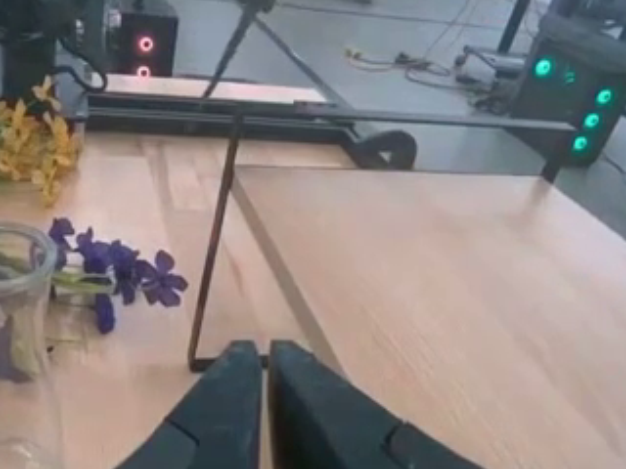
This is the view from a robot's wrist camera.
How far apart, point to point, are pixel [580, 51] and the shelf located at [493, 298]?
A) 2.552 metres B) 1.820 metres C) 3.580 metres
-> C
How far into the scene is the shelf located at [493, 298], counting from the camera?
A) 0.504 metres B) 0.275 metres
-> B
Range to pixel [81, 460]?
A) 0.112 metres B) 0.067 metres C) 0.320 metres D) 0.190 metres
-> C
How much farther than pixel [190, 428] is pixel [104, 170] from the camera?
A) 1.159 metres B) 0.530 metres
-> B
